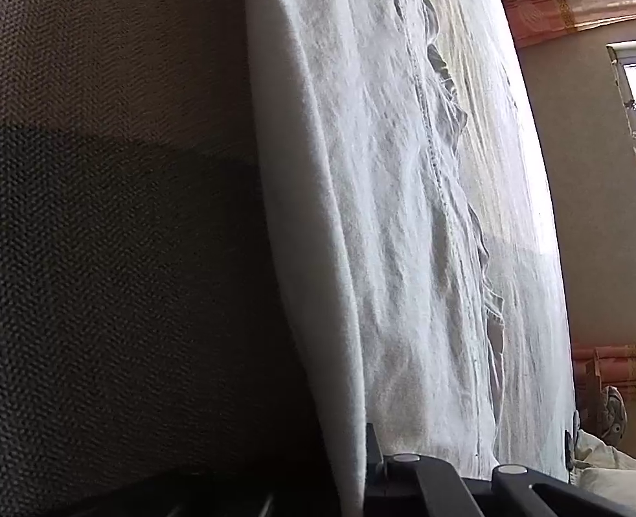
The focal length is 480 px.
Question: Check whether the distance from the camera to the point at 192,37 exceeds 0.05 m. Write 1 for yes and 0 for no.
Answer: 1

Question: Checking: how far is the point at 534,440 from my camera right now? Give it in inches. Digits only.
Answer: 17.5

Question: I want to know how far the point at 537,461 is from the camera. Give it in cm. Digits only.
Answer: 45.5

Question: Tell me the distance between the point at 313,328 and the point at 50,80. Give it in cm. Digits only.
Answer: 7.6

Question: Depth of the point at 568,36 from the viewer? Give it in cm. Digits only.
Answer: 216.5

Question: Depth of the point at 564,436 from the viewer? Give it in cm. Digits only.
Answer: 80.8

